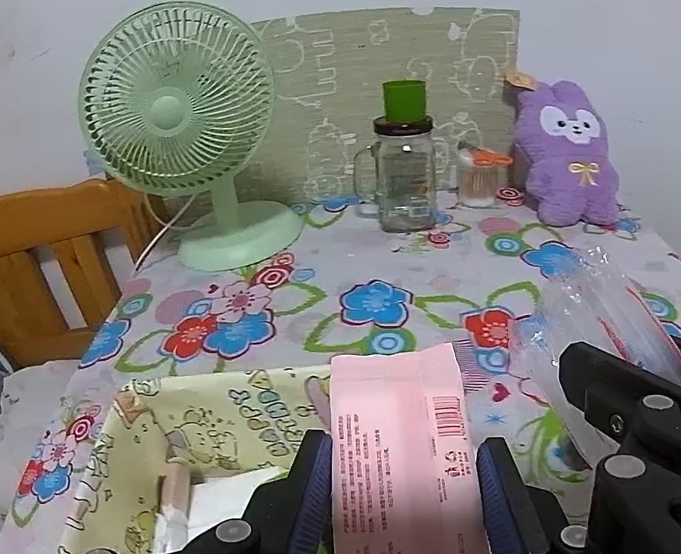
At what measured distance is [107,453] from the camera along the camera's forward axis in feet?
0.708

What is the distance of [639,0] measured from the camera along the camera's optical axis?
0.518m

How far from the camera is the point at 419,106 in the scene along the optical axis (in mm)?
521

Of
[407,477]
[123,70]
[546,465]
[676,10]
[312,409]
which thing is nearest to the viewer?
[407,477]

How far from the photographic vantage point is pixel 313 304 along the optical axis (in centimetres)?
47.6

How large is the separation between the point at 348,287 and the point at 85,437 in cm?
30.6

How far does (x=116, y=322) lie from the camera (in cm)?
50.0

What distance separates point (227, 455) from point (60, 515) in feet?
0.549

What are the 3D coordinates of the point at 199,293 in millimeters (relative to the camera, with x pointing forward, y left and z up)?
(528, 165, -17)

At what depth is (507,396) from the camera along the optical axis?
0.335 m

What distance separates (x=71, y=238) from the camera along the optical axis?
0.711 metres

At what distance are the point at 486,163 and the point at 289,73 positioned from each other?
0.994 ft

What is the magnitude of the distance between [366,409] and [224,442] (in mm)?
175

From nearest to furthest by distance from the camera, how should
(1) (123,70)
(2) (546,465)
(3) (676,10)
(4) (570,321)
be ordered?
1. (4) (570,321)
2. (2) (546,465)
3. (1) (123,70)
4. (3) (676,10)

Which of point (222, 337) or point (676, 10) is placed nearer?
point (222, 337)

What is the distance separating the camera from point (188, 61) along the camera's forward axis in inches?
15.86

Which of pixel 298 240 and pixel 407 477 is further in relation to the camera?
pixel 298 240

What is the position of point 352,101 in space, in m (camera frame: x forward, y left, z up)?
(0.642, -0.012, 0.255)

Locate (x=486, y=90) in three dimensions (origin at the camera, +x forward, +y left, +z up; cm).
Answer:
(62.4, -20.6, 28.0)

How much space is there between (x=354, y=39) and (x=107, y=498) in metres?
0.609

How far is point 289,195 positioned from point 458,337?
408 mm

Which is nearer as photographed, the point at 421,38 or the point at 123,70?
the point at 123,70

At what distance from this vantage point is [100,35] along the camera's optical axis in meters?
0.572
